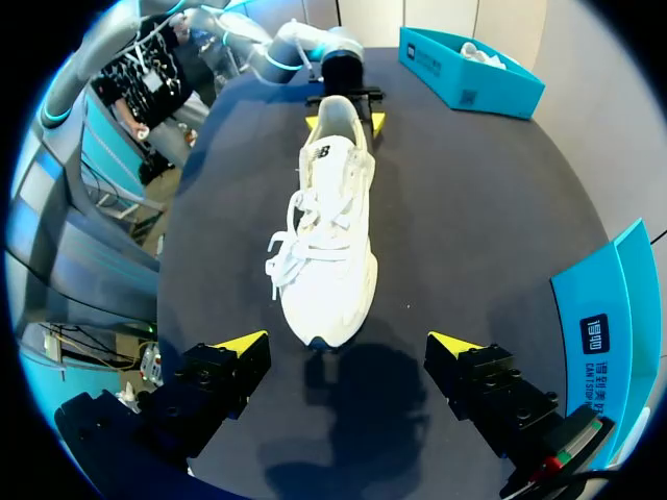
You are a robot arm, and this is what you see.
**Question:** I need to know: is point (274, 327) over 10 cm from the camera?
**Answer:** yep

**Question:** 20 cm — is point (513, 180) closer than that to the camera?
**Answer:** nope

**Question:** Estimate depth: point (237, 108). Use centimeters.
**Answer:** around 45.7 cm

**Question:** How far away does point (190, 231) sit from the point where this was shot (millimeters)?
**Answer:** around 313 mm

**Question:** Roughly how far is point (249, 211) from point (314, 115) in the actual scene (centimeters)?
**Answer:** around 19.0 cm

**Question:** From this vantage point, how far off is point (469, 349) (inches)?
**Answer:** around 3.1 in

